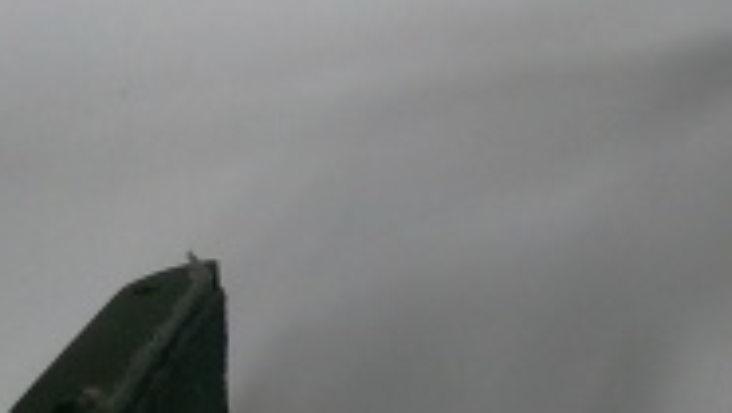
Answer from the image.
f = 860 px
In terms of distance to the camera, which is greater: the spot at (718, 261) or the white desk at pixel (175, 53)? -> The white desk at pixel (175, 53)
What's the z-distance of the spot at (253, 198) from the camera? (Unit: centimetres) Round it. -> 22 cm
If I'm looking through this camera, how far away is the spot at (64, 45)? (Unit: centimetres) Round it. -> 27 cm
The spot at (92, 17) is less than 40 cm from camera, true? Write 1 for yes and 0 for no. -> 1
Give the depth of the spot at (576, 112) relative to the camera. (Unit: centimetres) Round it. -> 22 cm
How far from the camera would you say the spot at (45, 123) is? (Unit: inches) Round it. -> 10 in
